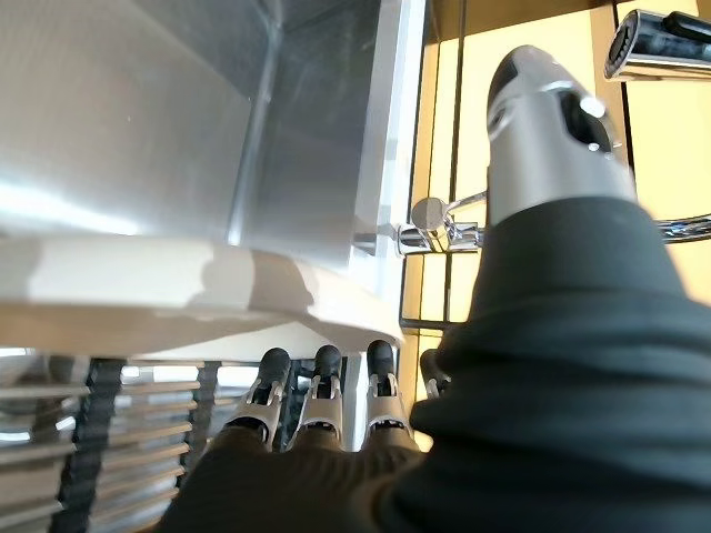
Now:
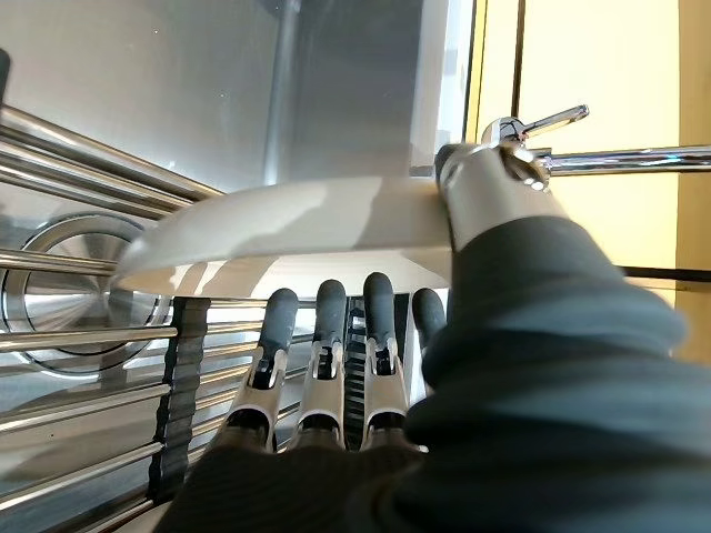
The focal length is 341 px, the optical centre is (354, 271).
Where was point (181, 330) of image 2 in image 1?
[94, 388]
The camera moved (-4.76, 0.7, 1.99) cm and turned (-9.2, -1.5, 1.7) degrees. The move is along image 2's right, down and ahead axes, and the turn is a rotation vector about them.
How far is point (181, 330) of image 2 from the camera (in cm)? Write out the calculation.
Same point in image 1: (94, 388)
Lens distortion: small
With the camera's turn undone = (94, 388) rotated by (9.2, 1.5, -1.7) degrees = (121, 335)
Shift in x = 121 - 181 = -60 px
Pixels from centre = 121 - 354 = -233 px
Depth = (focal length × move right - pixels from centre × move ahead) / shift = (341 × (-4.76) - (-233) × 1.99) / (-60) = (-1623.16 - (-463.67)) / (-60) = -1159.49 / (-60) = 19.3 cm
